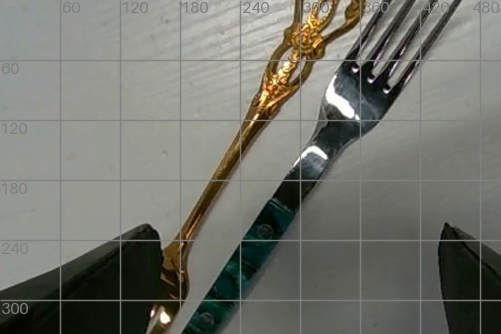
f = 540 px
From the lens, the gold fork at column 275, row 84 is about 0.21 meters away.
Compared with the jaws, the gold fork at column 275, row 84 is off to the left.
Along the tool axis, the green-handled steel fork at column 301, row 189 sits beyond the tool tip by 0.05 meters.
